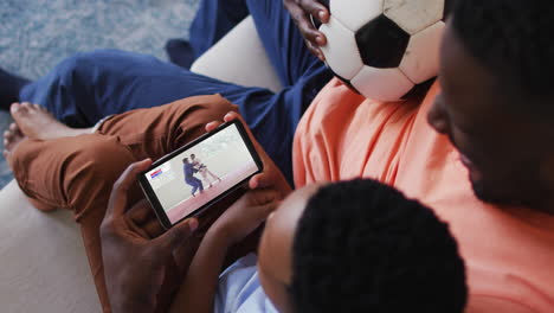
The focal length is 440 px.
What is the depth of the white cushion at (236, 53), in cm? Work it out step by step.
Edge pixels: (245, 17), (278, 92)
True size: about 22.3 cm
Apparent size = sqrt((278 - 245)^2 + (92 - 17)^2) = 82 px
Depth = focal length * true size / apparent size = 440 * 22.3 / 82 = 119.7 cm
